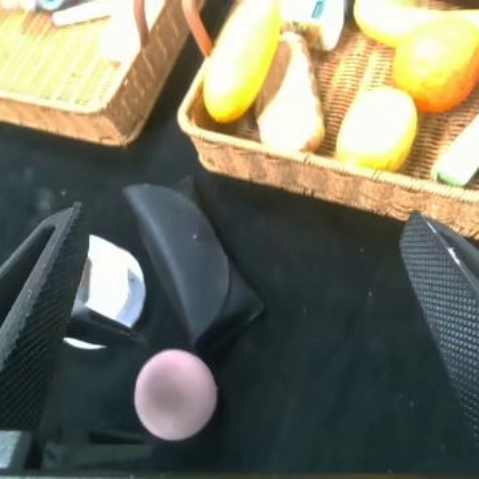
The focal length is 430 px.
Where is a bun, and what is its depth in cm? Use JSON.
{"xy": [176, 391], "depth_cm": 33.8}
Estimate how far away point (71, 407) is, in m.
0.399
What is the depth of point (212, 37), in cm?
52.2
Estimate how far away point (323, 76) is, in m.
0.449
